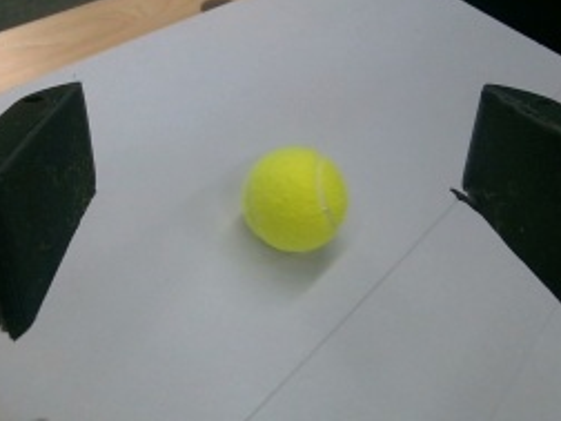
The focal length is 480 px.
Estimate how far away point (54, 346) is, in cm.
25.7
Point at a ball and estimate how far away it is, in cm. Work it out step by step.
Pixel: (297, 199)
Edges: (243, 200), (348, 200)
Span in pixels = 348 − 243 = 105 px
Physical span ≈ 6.4 cm
Distance from the camera = focal length × physical span ÷ span in pixels = 480 × 6.4 ÷ 105 = 29.3 cm
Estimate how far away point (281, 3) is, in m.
0.526
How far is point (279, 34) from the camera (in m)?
0.486
